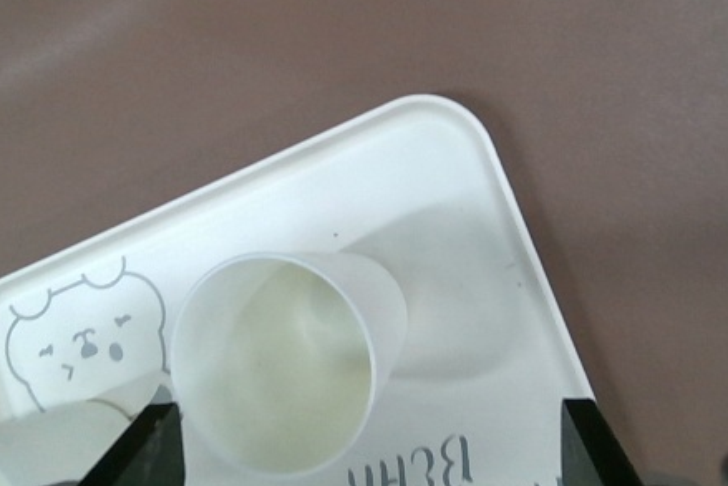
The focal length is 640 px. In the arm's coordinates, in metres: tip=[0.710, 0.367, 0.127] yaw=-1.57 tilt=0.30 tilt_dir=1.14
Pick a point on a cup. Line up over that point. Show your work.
Cup: at (286, 347)
Going straight down, the gripper lands at: (462, 313)
Gap right in the image ~ -0.080 m
Gap up in the image ~ -0.017 m
Image right, in the arm's axes = (cos(yaw), sin(yaw)) = (cos(-1.57), sin(-1.57)) = (0.001, -1.000)
Image up, in the arm's axes = (-sin(yaw), cos(yaw)) = (1.000, 0.001)
Move = gap right * image right + gap up * image up = -0.080 * (0.001, -1.000) + (-0.017) * (1.000, 0.001) = (-0.017, 0.080) m
Target = tip + move = (0.710, 0.367) + (-0.017, 0.080) = (0.693, 0.447) m
Distance to move = sqrt((-0.017)**2 + 0.080**2) = 0.082 m
Lined up already (within 0.02 m)? 0.082 >= 0.02, so no
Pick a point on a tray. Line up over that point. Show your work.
Tray: at (448, 476)
Going straight down, the gripper lands at: (462, 313)
Gap right in the image ~ -0.007 m
Gap up in the image ~ -0.074 m
Image right, in the arm's axes = (cos(yaw), sin(yaw)) = (cos(-1.57), sin(-1.57)) = (0.001, -1.000)
Image up, in the arm's axes = (-sin(yaw), cos(yaw)) = (1.000, 0.001)
Move = gap right * image right + gap up * image up = -0.007 * (0.001, -1.000) + (-0.074) * (1.000, 0.001) = (-0.074, 0.007) m
Target = tip + move = (0.710, 0.367) + (-0.074, 0.007) = (0.636, 0.374) m
Distance to move = sqrt((-0.074)**2 + 0.007**2) = 0.074 m
Lined up already (within 0.02 m)? 0.074 >= 0.02, so no
